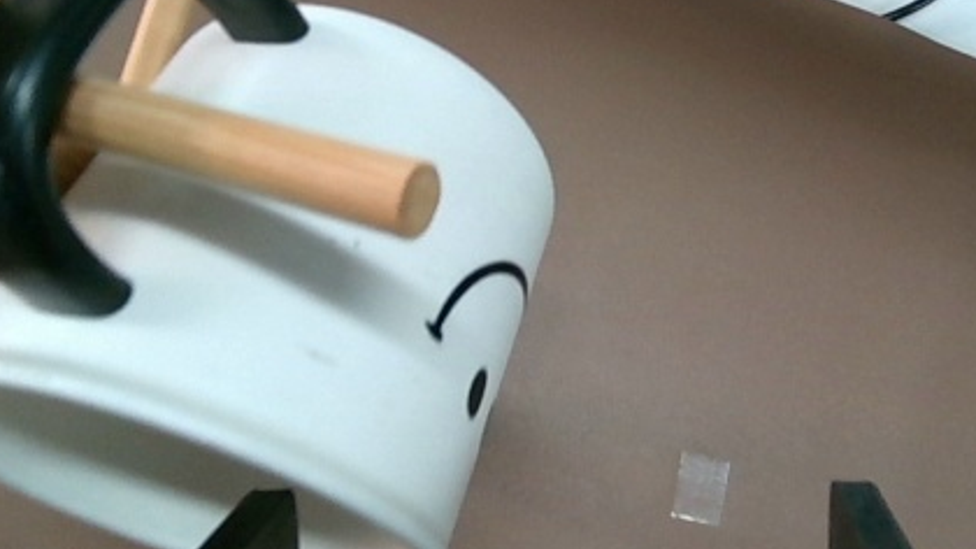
To look directly at the wooden peg at <259, 152>, should a person facing the camera head-on turn right or left?
Answer:
right
If you swept your gaze across the photo from one side edge to the other, which edge, left or right, should you start from to reach the wooden peg at <259, 152> as late as possible?
Answer:
right
The cup at <268, 317> lands on which side, left or right, if the image is flipped top-to-bottom?
Answer:
left
